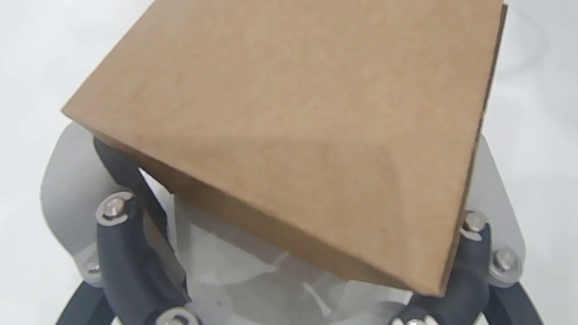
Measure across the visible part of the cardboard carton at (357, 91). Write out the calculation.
Real size ≈ 10.0 cm
Edges: (145, 12), (477, 136)
Apparent size = sqrt((477 - 145)^2 + (136 - 12)^2) = 354 px
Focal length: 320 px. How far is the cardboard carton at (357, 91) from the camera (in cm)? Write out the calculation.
Depth = focal length * real size / apparent size = 320 * 10.0 / 354 = 9.0 cm
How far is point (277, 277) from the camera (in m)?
0.123
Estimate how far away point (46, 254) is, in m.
0.120
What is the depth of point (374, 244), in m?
0.070
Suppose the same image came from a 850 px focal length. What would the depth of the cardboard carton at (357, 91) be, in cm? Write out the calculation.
Depth = focal length * real size / apparent size = 850 * 10.0 / 354 = 24.0 cm
